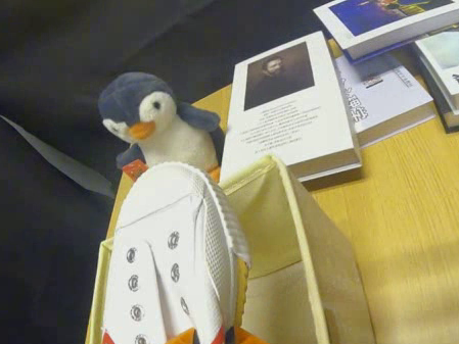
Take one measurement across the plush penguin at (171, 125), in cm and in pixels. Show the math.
Physical span ≈ 16.5 cm
Edges: (102, 118), (221, 130)
Span in the image = √((221 - 102)² + (130 - 118)²) = 120 px
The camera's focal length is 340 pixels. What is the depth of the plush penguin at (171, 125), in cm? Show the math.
Distance from the camera = focal length · physical span / span in the image = 340 · 16.5 / 120 = 46.8 cm
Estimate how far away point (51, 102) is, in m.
0.807
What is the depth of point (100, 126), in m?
0.888
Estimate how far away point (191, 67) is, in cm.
70.8
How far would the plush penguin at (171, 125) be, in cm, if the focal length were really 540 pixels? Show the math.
Distance from the camera = focal length · physical span / span in the image = 540 · 16.5 / 120 = 74.2 cm
